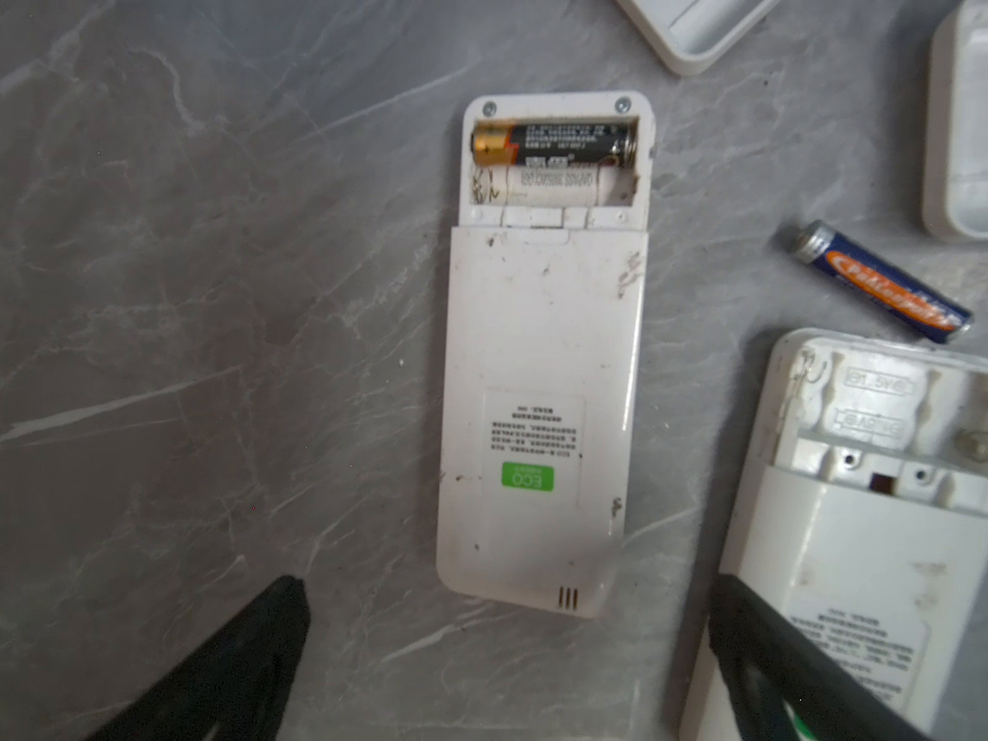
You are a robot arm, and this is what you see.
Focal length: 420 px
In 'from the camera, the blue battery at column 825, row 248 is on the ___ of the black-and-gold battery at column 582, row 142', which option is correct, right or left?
right
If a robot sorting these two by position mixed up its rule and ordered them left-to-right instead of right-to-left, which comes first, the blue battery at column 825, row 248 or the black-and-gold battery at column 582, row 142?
the black-and-gold battery
